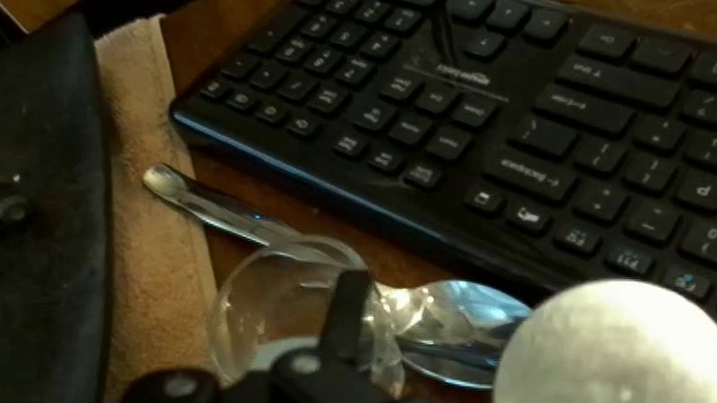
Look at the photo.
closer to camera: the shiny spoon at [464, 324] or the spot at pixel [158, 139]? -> shiny spoon at [464, 324]
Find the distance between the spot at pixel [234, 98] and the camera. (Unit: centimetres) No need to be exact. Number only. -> 33
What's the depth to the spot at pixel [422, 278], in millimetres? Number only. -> 265
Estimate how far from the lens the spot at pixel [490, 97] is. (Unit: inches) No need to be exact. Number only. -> 11
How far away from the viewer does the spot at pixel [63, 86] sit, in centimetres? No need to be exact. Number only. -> 37
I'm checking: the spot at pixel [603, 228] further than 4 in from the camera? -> Yes.
